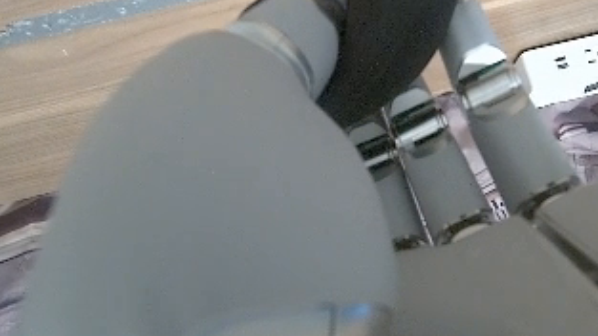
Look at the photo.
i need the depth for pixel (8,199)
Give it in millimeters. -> It's roughly 575 mm from the lens.
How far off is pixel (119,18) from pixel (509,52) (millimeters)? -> About 374 mm apart.
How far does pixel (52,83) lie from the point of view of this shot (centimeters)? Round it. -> The depth is 37 cm.
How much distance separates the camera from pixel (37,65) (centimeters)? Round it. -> Maybe 34 cm.
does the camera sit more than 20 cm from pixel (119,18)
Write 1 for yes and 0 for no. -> 1
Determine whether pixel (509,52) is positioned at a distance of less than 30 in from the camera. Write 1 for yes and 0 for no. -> 1
